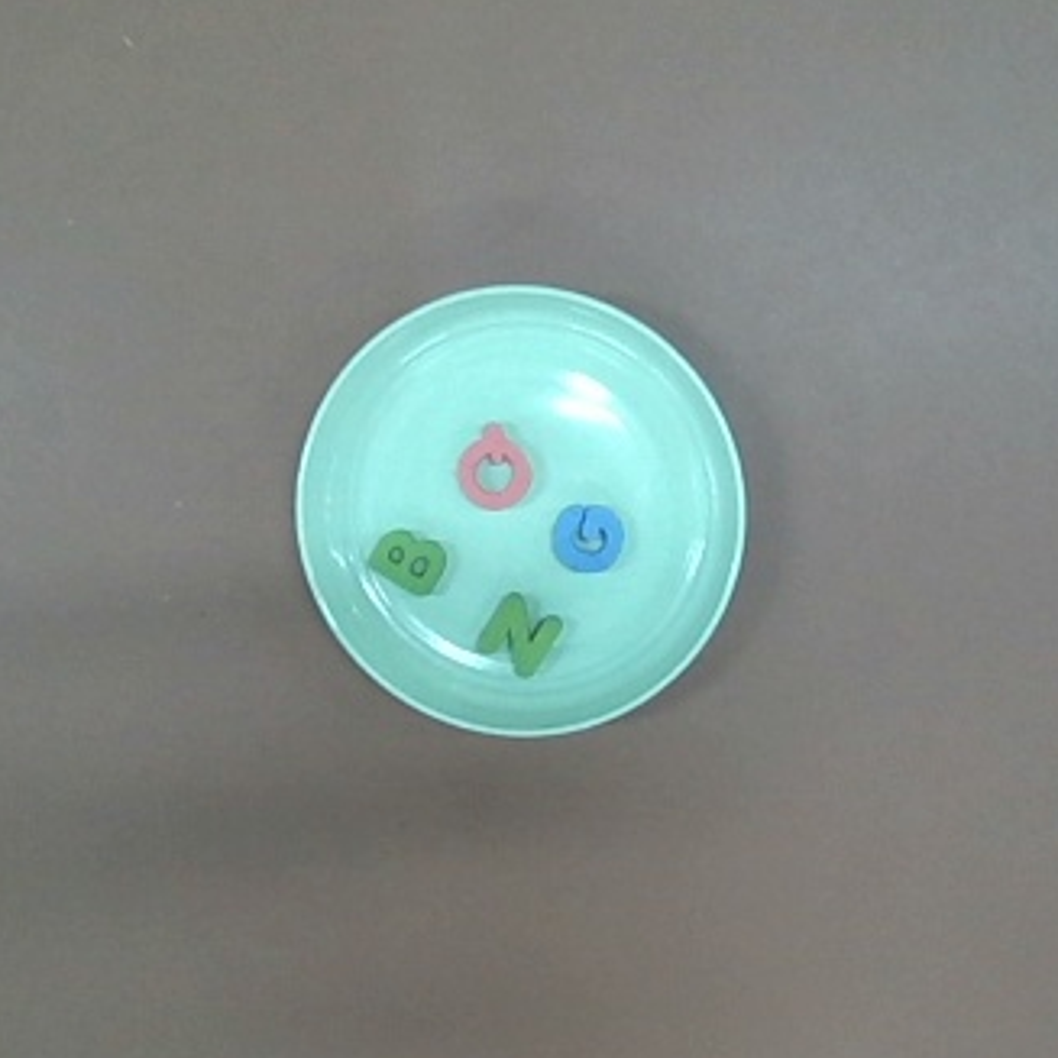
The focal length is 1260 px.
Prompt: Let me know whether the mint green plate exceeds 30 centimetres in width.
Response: No.

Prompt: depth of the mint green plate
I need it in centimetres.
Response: 57.2

